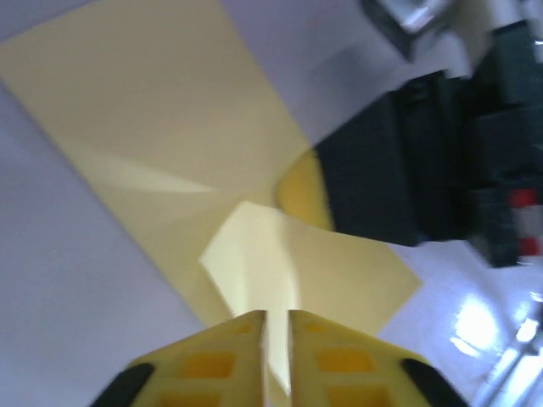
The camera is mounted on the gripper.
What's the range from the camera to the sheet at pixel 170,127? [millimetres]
Approximately 151 millimetres.

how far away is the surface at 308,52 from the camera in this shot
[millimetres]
Approximately 184 millimetres.

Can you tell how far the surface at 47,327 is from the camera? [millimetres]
Approximately 129 millimetres.

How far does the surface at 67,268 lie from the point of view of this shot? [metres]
Approximately 0.132 metres.

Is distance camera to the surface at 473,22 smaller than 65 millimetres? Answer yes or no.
No.

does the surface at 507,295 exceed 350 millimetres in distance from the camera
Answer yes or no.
No.

